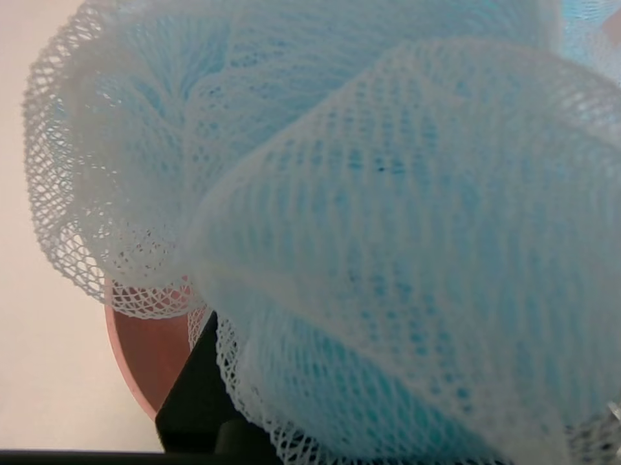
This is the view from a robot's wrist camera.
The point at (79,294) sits 8.6 inches from the camera.
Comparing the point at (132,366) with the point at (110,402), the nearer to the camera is the point at (132,366).
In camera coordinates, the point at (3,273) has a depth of 8.6 inches.
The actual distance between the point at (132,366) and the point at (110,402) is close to 3.3 inches.
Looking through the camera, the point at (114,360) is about 8.3 inches away.
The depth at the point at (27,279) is 8.6 inches.
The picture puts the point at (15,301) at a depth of 8.4 inches.
